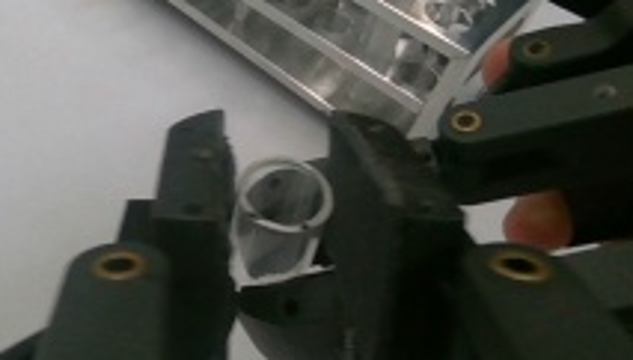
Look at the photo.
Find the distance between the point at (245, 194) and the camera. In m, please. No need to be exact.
0.10 m

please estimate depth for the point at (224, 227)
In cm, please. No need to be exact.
8 cm

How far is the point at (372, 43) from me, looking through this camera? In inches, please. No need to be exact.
11 in

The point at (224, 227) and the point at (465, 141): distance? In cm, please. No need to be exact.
7 cm

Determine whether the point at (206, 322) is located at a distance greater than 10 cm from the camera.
no

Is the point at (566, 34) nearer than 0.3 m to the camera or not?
yes

